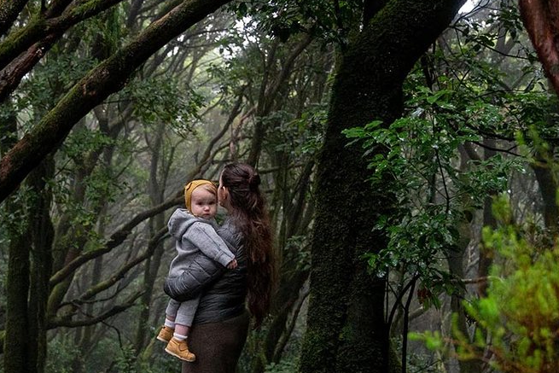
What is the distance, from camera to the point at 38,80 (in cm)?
905

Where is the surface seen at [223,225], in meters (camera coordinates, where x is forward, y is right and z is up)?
(5.26, -0.37, -0.26)

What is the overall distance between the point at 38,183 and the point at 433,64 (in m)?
4.84

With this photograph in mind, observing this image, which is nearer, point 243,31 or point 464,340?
point 464,340

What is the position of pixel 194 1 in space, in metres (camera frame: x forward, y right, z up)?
(4.49, -0.47, 1.01)

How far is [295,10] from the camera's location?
6.65 metres

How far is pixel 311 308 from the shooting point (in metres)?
5.92

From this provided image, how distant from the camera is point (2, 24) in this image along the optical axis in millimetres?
5092

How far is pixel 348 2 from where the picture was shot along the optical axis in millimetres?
6708

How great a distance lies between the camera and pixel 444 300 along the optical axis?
24.2 m

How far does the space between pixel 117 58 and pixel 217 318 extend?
1722mm

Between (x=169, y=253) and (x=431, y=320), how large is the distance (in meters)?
8.70

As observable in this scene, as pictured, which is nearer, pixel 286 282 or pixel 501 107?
pixel 501 107

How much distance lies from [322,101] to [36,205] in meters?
4.62

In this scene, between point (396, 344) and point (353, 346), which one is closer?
point (353, 346)

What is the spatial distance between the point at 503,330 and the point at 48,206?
8702mm

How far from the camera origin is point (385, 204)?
5889 mm

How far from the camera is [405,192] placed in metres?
5.37

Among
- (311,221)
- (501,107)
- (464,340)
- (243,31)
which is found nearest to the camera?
(464,340)

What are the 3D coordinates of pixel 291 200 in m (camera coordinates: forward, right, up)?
(12.29, 0.16, -0.22)

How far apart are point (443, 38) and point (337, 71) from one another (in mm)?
6833

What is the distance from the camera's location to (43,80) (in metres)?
9.03

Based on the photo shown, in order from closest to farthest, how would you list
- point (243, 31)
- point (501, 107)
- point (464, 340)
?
point (464, 340)
point (501, 107)
point (243, 31)
